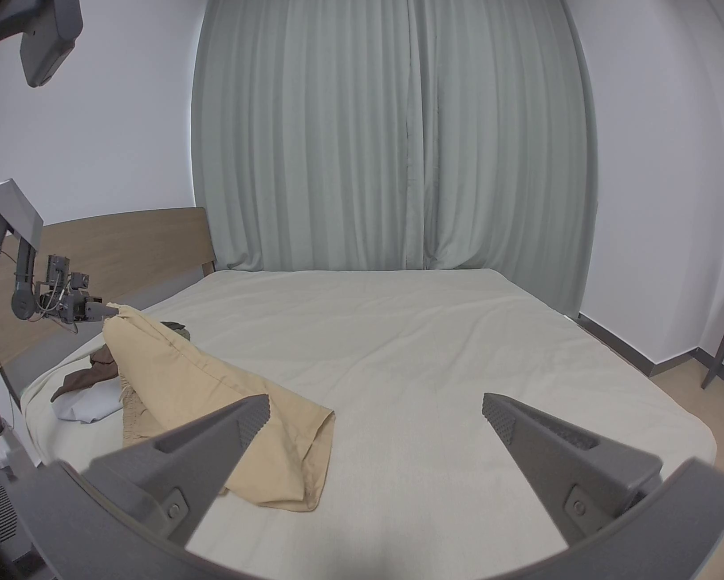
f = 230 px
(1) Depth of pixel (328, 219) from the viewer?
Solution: Approx. 140.3 centimetres.
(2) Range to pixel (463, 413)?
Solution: Approx. 39.4 centimetres.
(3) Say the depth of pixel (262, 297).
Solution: Approx. 105.0 centimetres.
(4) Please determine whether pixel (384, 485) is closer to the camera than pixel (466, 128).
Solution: Yes.
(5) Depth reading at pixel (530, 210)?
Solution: Approx. 121.4 centimetres.
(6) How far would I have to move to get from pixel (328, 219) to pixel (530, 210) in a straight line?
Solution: Approx. 131.5 centimetres.
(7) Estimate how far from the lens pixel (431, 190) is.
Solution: Approx. 127.8 centimetres.
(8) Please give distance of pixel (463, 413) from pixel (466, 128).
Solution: Approx. 145.7 centimetres.
